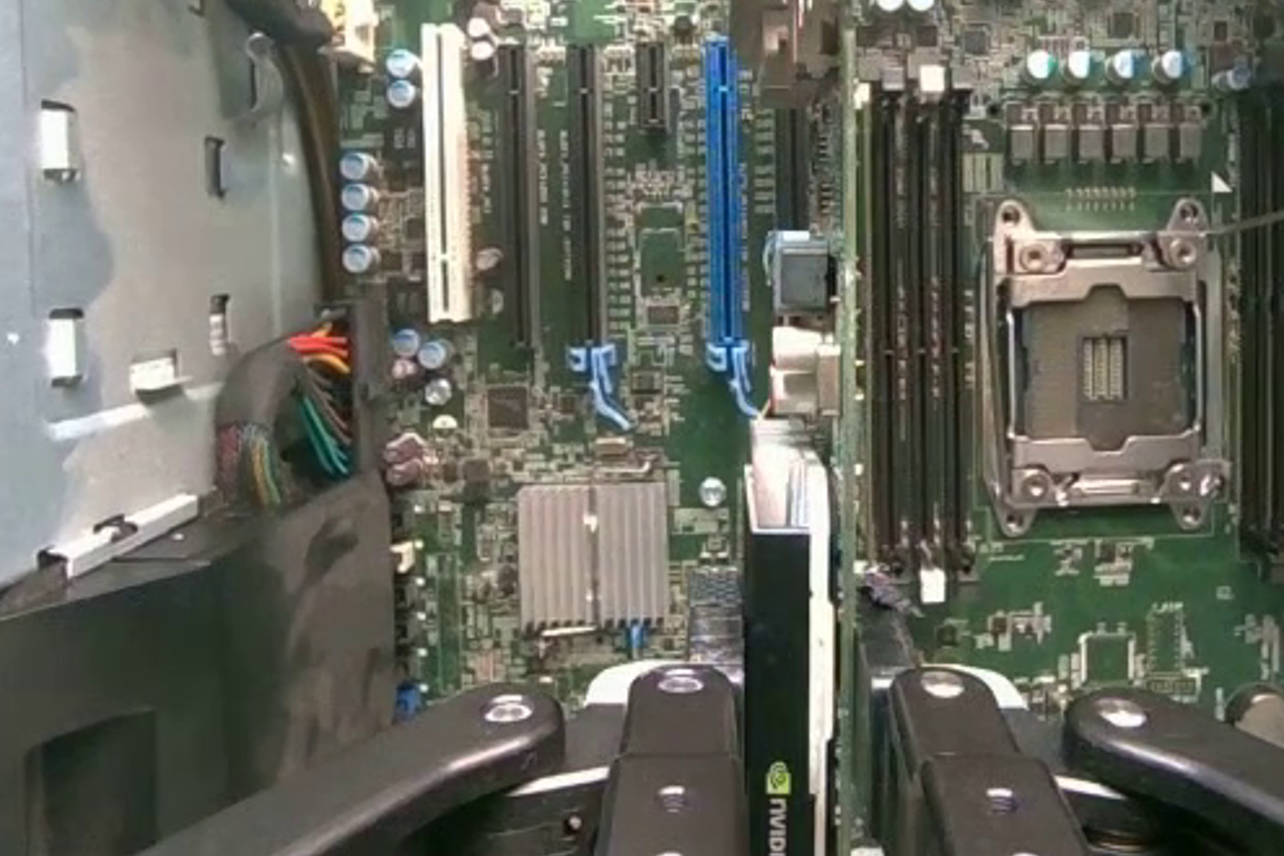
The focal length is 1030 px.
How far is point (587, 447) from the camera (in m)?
0.311
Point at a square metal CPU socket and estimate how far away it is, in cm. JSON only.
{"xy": [1101, 372], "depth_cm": 31.3}
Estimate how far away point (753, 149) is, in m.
0.308
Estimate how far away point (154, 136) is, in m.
0.220
